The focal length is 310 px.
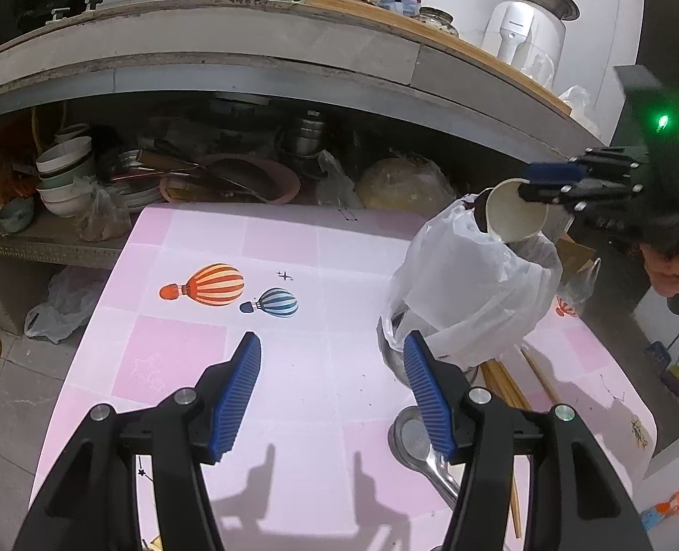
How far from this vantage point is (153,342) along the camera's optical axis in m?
0.25

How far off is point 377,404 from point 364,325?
96 millimetres

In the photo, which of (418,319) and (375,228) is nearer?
(418,319)

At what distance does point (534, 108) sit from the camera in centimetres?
32.4

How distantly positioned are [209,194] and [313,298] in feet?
0.97

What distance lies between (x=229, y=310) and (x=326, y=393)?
0.13m

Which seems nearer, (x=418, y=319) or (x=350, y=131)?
(x=418, y=319)

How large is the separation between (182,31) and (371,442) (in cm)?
44.3

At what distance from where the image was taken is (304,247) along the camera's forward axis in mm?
400

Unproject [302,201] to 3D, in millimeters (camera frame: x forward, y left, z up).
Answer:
(586, 72, 146)

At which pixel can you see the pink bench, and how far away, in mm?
[281, 255], 380 mm

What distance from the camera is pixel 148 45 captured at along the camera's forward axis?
0.21 meters

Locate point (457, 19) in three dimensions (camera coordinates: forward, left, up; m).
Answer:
(0.633, -0.368, 0.776)

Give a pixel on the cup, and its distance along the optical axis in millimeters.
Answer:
[515, 215], 231 millimeters

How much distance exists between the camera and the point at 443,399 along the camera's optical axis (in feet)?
0.27

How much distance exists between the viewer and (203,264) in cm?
33.4

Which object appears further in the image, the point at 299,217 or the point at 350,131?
the point at 350,131

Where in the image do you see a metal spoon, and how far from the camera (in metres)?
(413, 435), 0.230 metres

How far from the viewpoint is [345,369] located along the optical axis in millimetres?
285

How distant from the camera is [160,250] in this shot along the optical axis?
326 millimetres
